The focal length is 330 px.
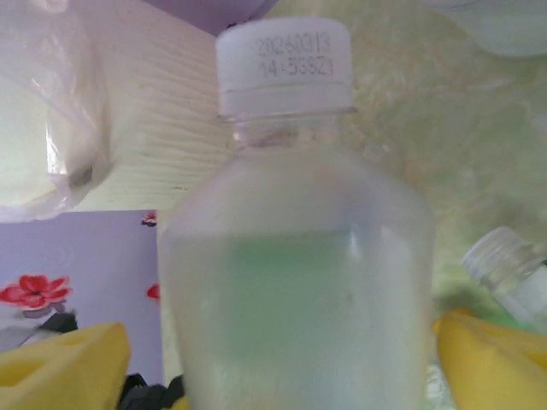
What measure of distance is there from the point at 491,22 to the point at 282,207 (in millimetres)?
201

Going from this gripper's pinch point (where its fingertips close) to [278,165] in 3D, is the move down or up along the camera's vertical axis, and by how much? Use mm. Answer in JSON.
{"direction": "up", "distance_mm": 46}

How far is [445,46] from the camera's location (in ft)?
0.90

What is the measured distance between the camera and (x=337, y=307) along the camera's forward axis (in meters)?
0.08

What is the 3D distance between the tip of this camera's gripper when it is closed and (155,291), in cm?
77.5

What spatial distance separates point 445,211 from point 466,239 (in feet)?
0.09

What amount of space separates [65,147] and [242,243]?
0.25 m

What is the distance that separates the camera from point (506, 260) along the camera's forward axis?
19.7cm

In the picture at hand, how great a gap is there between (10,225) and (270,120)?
2.525ft

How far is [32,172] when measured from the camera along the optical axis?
264 mm

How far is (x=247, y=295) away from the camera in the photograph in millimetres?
77

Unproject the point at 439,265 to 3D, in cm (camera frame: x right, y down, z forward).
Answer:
(13.3, 4.9, 26.9)

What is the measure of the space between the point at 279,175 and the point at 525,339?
2.60 inches

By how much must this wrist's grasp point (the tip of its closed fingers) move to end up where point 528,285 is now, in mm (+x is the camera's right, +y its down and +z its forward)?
(143, 10, 96)

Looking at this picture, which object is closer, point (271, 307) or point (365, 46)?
point (271, 307)

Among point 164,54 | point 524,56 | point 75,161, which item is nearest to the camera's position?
point 524,56

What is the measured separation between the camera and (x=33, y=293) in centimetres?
64.5

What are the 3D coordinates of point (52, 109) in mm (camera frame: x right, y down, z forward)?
(-165, -71, 243)

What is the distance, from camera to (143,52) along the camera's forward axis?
0.30 m

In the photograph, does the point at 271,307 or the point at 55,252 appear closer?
the point at 271,307

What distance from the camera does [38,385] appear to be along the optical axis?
62 millimetres

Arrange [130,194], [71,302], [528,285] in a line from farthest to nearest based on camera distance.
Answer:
1. [71,302]
2. [130,194]
3. [528,285]

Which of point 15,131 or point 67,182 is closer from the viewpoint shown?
point 15,131

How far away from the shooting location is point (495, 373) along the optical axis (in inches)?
2.71

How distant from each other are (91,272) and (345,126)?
25.20 inches

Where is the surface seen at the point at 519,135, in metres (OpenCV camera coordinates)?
(0.171, -0.049, 0.231)

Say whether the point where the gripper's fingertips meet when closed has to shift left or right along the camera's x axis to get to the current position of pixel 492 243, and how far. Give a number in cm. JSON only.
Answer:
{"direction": "right", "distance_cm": 13.2}
